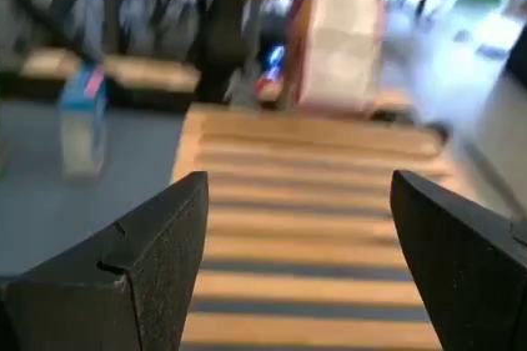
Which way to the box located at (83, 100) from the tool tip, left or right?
left
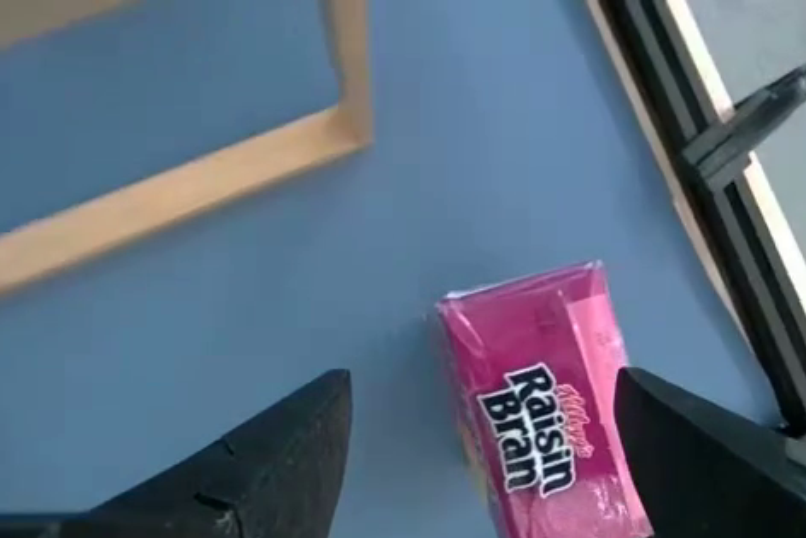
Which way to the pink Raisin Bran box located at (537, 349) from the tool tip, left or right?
right
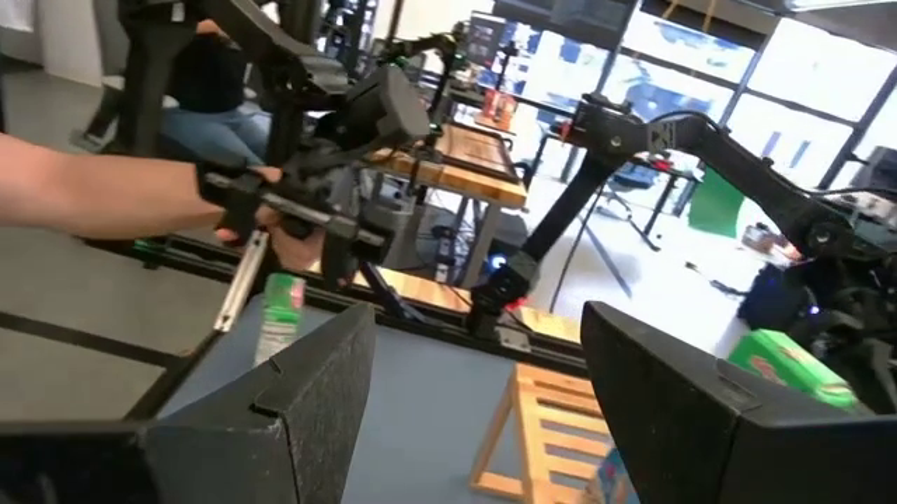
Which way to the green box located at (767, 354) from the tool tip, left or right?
right
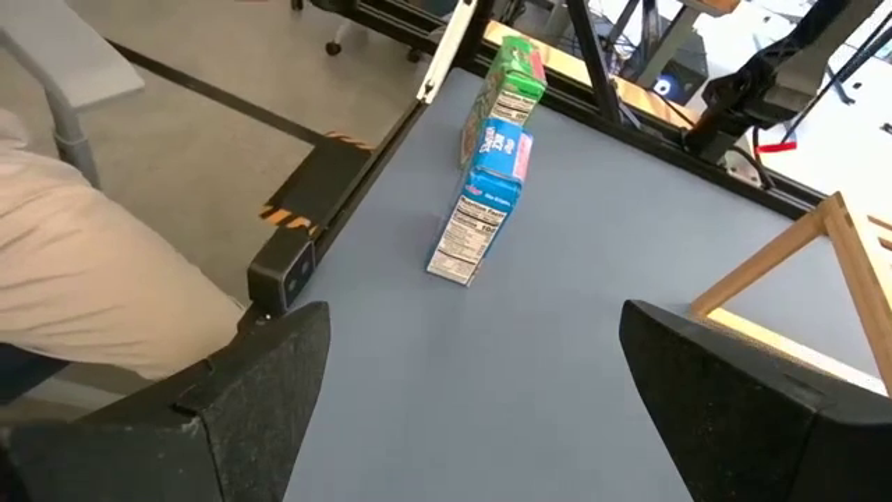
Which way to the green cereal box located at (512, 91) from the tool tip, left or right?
right
